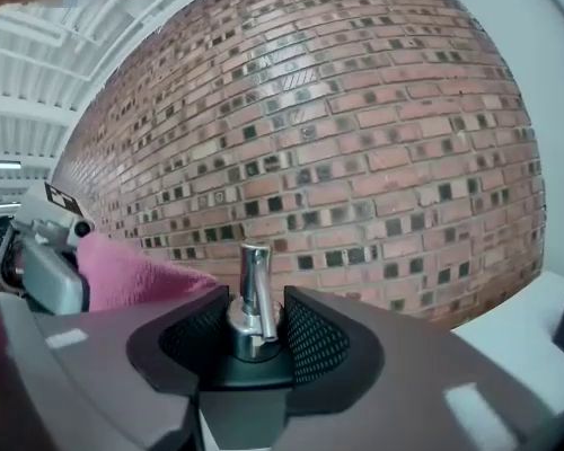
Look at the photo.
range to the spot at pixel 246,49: 43 cm
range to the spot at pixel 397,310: 47 cm
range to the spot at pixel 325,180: 46 cm
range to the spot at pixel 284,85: 44 cm
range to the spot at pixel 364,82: 39 cm
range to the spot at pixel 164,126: 56 cm
